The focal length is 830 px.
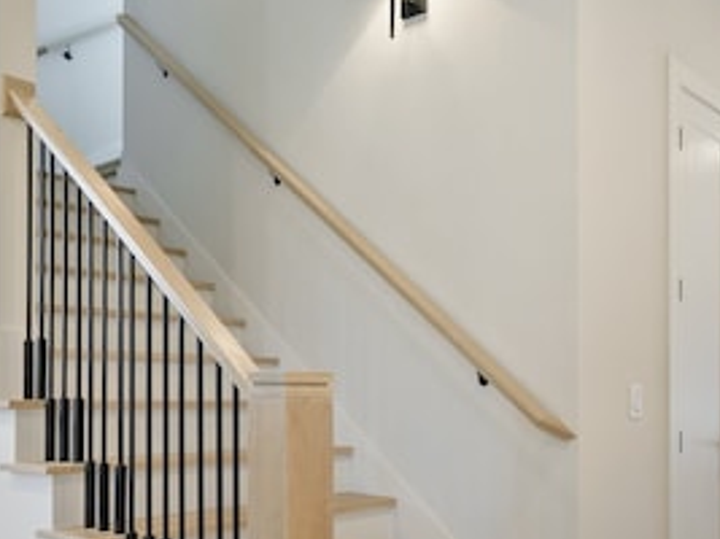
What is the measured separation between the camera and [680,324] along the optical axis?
3.10 meters

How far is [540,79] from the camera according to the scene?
9.29ft

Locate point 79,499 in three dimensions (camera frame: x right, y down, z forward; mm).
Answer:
(-822, 709, 2679)

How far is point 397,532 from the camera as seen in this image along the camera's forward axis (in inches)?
124

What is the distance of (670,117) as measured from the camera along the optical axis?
123 inches

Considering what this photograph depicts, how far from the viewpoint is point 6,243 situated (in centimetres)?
312

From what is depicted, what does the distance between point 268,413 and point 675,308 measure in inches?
72.1

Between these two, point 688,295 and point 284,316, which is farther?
point 284,316

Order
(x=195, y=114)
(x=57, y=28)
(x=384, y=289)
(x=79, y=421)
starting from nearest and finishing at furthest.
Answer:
(x=79, y=421)
(x=384, y=289)
(x=195, y=114)
(x=57, y=28)

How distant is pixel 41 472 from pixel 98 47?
4.33m

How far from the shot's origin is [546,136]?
9.15ft

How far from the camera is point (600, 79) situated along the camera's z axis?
9.27 ft

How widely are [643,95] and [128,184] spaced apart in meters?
3.00

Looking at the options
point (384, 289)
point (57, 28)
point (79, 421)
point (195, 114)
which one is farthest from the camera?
point (57, 28)

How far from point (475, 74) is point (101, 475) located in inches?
71.5

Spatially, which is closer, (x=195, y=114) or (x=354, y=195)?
(x=354, y=195)

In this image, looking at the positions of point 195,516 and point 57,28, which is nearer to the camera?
point 195,516

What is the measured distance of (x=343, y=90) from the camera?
3635mm

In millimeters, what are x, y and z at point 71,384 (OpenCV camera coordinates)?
(-1012, 436, 3288)

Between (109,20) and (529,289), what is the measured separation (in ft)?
14.8

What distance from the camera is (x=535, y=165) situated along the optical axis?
111 inches

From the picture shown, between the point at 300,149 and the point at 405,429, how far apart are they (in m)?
1.35

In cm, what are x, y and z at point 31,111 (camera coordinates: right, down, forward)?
(-105, -50, 316)
